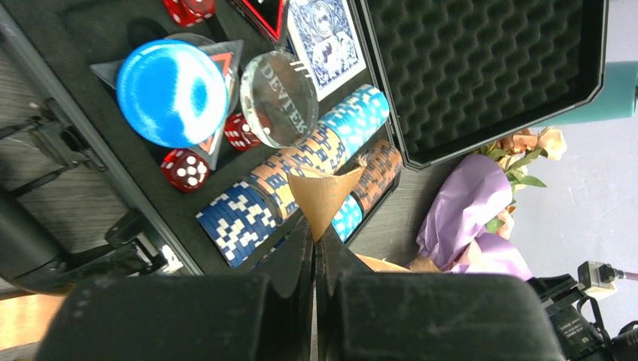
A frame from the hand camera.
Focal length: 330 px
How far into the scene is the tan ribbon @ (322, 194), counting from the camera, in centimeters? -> 10.7
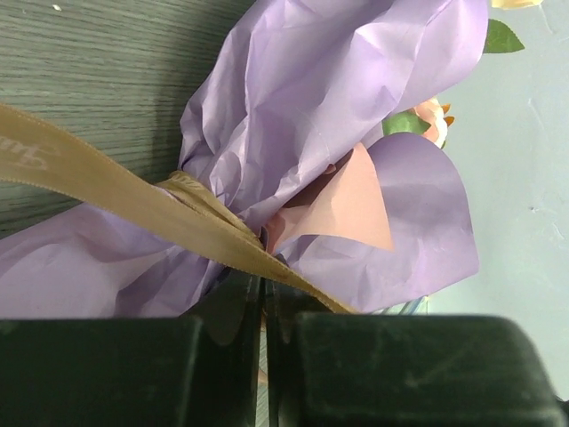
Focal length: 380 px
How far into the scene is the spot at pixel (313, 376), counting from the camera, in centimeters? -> 3.2
